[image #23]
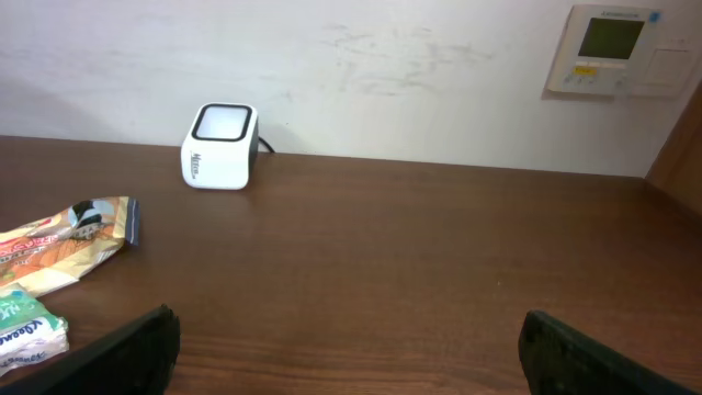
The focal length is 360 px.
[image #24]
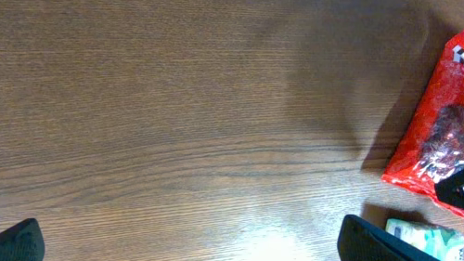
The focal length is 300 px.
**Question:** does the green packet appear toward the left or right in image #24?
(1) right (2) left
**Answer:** (1) right

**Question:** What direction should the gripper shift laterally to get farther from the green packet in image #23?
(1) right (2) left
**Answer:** (1) right

